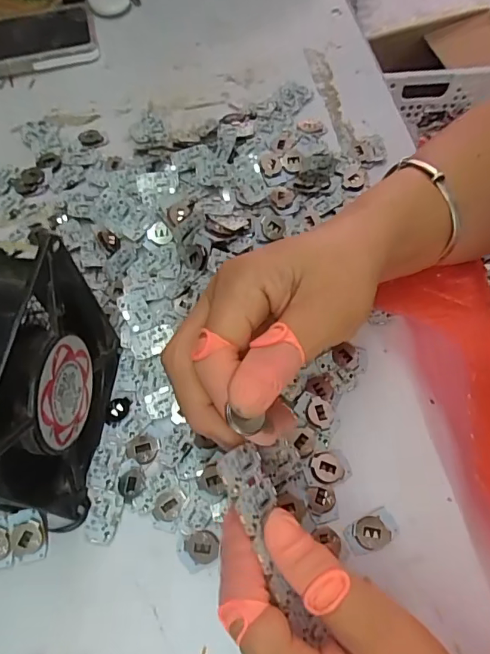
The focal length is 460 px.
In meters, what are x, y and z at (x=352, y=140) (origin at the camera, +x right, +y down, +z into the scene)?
(0.090, -0.150, 0.399)

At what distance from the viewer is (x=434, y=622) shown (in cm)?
23.3

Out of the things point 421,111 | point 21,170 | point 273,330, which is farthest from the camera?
point 421,111

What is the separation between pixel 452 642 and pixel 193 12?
571 mm

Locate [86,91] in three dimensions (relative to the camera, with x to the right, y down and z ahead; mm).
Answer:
(-142, -207, 449)

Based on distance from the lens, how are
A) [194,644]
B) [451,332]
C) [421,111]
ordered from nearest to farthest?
[194,644], [451,332], [421,111]

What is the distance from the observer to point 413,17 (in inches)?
72.34

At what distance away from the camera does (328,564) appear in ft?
0.583

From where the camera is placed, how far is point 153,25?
49.5 centimetres

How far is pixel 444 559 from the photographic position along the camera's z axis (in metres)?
0.245

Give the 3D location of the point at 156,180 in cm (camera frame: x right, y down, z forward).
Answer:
(-6.7, -10.8, 36.9)

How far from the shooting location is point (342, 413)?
0.289m

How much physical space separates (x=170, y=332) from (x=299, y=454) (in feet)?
0.392

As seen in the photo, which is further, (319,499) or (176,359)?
(319,499)

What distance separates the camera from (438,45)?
1.221 m

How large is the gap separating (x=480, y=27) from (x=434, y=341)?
4.119 feet

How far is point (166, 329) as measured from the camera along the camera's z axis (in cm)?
31.6

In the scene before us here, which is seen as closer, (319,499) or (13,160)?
(319,499)

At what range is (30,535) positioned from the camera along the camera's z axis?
0.839 ft

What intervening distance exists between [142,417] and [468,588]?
0.216 m

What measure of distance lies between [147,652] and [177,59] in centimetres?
47.7

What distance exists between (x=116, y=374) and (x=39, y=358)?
0.093 metres

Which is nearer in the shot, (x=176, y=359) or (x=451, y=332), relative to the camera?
(x=176, y=359)
